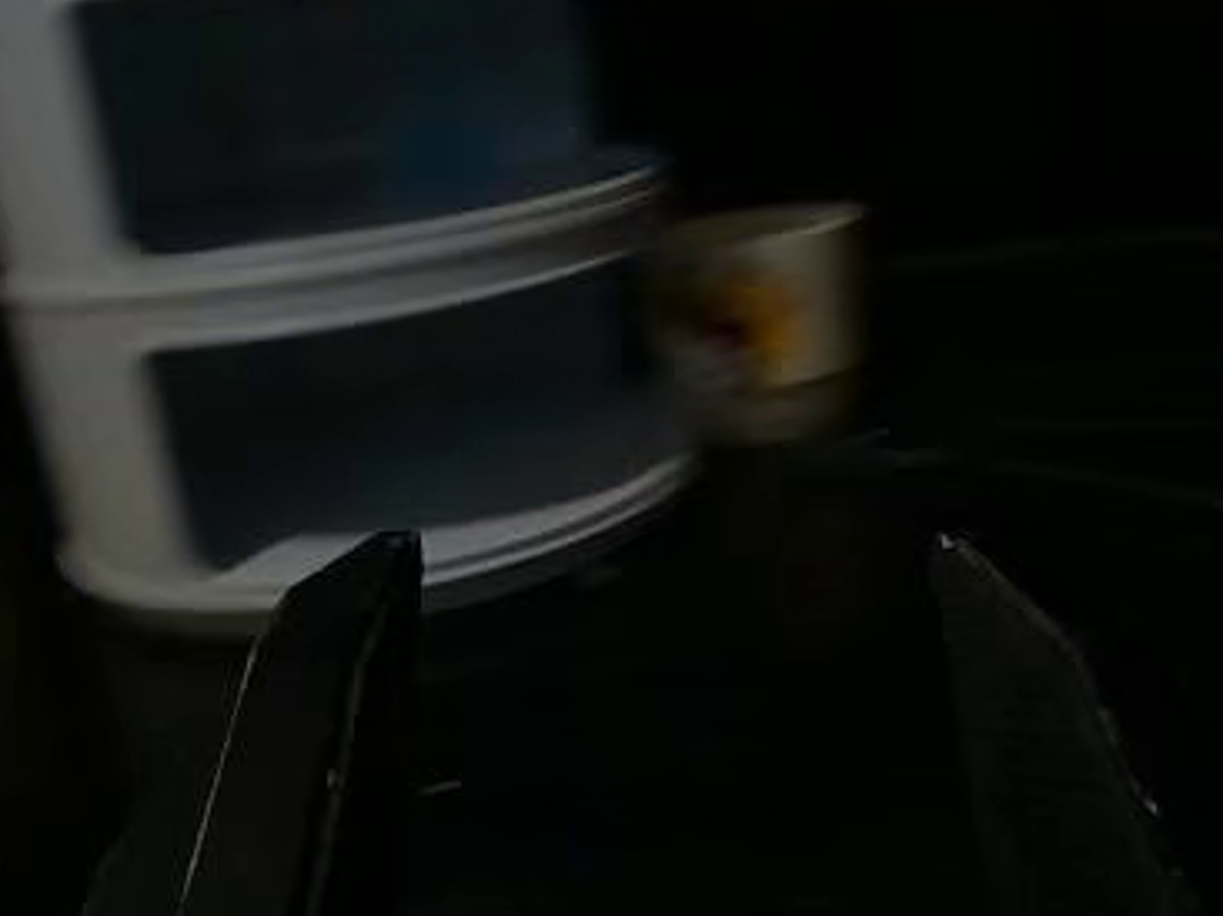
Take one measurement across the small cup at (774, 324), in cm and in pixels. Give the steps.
Real size ≈ 7.7 cm
Endpoints: (659, 324), (857, 324)
Size in pixels = 857 - 659 = 198 px
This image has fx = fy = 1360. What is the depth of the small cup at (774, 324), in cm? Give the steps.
Depth = focal length * real size / size in pixels = 1360 * 7.7 / 198 = 52.9 cm
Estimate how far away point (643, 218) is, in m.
0.45
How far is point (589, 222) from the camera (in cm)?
42.5
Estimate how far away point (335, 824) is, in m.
0.07
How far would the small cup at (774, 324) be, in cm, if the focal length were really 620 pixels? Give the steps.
Depth = focal length * real size / size in pixels = 620 * 7.7 / 198 = 24.1 cm
